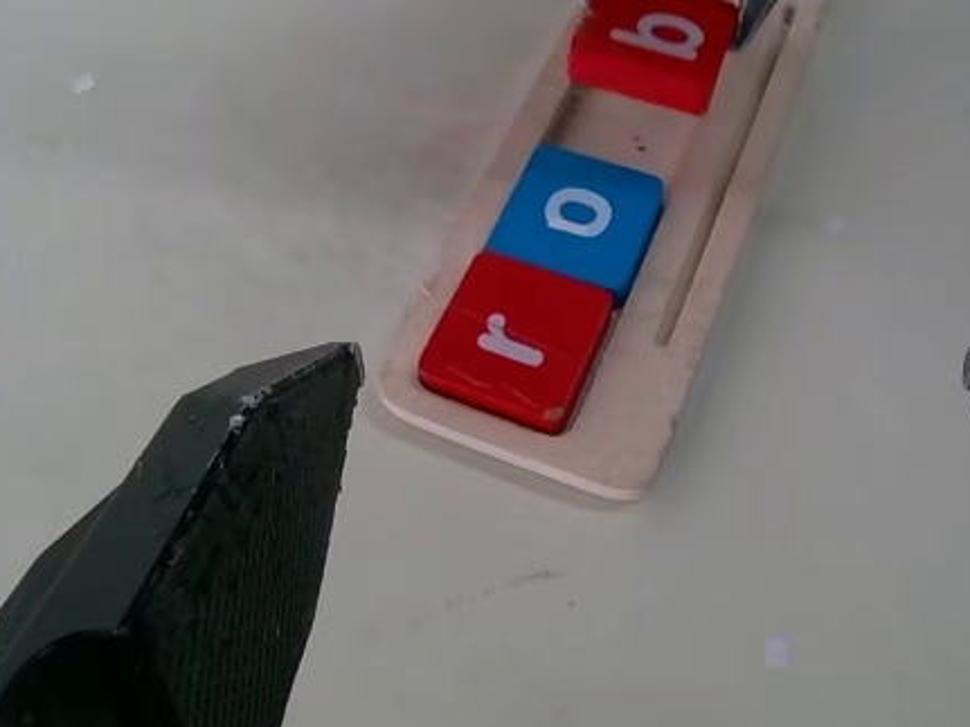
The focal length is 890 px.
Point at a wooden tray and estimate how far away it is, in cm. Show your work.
Pixel: (712, 160)
Edges: (500, 144), (744, 237)
Size in pixels = sqrt((744 - 500)^2 + (237 - 144)^2) = 261 px
True size: about 6.3 cm
Distance from the camera = focal length * true size / size in pixels = 890 * 6.3 / 261 = 21.5 cm
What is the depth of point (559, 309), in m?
0.185
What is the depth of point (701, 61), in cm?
18.6
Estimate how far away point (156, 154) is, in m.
0.216
